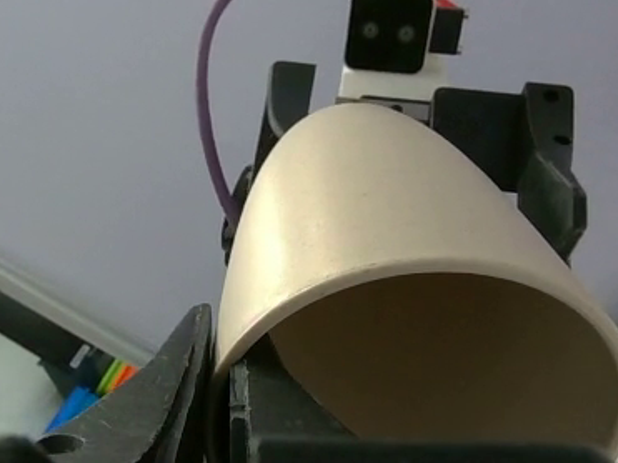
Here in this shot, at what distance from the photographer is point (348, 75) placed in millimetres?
339

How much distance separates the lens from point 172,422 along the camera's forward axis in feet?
0.27

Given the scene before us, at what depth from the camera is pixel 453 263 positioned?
0.351 ft

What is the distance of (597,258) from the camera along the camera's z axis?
755 mm

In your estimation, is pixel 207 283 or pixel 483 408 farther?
pixel 207 283

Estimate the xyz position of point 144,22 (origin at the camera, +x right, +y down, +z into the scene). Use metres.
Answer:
(-0.180, -0.228, 0.702)

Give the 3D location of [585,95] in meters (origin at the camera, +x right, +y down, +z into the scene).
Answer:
(0.274, -0.135, 0.679)

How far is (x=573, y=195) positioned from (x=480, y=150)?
91mm

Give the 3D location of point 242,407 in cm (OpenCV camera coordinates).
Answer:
(-0.9, 2.4, 8.7)

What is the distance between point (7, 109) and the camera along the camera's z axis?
775 millimetres

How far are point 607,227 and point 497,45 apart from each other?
0.770 ft

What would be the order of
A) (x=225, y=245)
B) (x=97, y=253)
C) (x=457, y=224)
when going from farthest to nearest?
1. (x=97, y=253)
2. (x=225, y=245)
3. (x=457, y=224)

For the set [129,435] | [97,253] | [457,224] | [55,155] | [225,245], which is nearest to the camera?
[129,435]

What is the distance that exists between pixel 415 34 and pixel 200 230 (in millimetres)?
518

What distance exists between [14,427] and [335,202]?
3.24 metres

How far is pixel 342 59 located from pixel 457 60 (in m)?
0.12

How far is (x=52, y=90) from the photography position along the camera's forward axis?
2.476 ft

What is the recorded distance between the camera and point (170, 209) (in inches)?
31.50

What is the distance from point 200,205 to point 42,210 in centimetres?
22.2

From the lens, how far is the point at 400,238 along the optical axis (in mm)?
113

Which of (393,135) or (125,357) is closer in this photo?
(393,135)

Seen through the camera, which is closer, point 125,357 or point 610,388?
point 610,388

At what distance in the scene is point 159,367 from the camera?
0.334 feet
